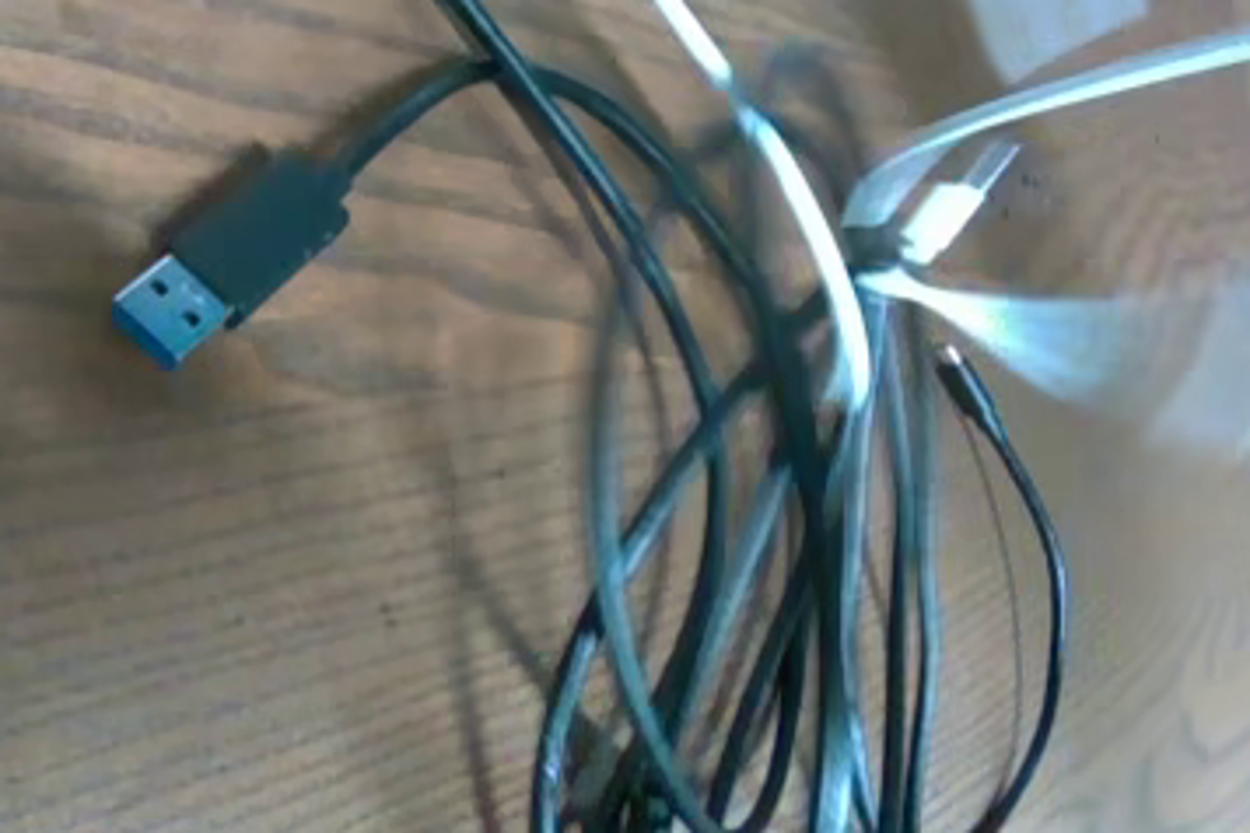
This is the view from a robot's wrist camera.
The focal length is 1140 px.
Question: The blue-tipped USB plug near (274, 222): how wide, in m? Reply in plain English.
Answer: A grasp on the blue-tipped USB plug near (274, 222) requires a jaw opening of about 0.014 m.

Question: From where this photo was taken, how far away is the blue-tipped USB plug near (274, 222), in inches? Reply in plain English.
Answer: The camera sees the blue-tipped USB plug near (274, 222) at a depth of 6.9 in.

